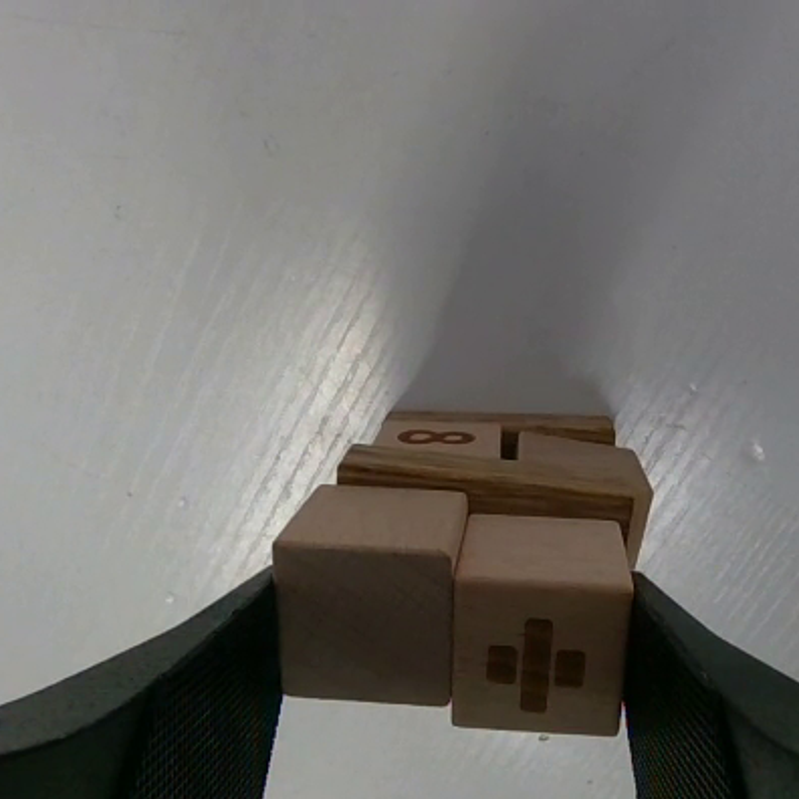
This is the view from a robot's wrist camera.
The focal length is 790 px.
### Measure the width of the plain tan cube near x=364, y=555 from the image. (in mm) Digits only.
30

